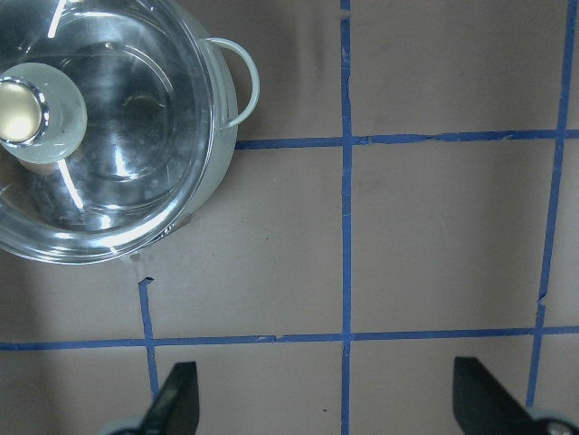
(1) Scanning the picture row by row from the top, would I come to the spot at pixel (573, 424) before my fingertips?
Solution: no
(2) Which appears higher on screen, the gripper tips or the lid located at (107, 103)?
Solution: the lid located at (107, 103)
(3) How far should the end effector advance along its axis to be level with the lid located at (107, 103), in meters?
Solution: 0.282 meters
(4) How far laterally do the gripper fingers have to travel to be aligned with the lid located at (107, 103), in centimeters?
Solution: 19.9 centimeters left
